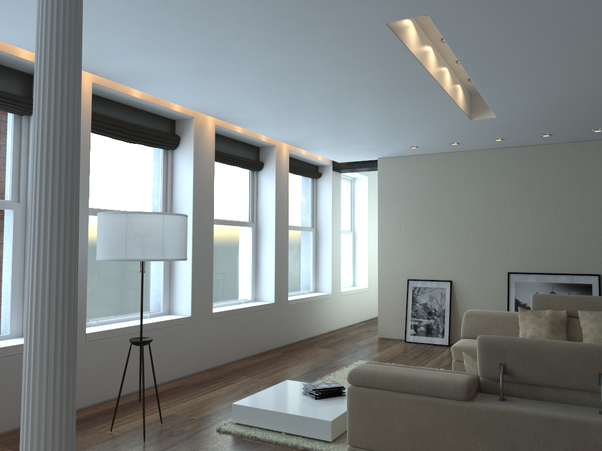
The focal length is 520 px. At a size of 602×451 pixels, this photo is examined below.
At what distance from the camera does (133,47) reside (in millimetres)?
4003

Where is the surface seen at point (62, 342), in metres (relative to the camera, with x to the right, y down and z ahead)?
(-0.84, 0.41, 1.83)

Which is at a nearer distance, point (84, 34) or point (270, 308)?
point (84, 34)

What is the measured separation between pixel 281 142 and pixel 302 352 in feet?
10.2

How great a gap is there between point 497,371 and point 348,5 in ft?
7.93

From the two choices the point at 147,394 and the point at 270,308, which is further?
the point at 270,308

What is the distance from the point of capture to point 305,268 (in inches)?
362

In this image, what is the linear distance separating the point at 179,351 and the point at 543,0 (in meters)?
4.78

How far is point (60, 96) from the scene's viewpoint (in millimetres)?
1855

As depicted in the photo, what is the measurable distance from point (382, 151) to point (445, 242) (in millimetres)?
1725

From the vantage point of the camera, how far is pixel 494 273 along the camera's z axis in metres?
7.78

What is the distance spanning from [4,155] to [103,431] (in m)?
2.48

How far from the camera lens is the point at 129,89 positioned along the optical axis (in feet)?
17.2

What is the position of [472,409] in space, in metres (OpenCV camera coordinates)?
(0.96, 1.03, 2.93)

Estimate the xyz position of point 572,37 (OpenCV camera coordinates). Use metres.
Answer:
(1.96, -1.36, 3.77)

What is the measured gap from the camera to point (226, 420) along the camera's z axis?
4.42 m

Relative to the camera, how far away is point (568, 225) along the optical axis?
734 centimetres

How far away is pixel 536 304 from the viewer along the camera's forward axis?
6.13 meters

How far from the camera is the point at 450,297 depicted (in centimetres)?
801

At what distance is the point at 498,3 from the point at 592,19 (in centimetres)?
75

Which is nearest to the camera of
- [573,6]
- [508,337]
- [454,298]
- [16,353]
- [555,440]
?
[555,440]

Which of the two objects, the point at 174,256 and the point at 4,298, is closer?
the point at 174,256

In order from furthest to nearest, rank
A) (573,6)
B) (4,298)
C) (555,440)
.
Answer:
(4,298) → (573,6) → (555,440)
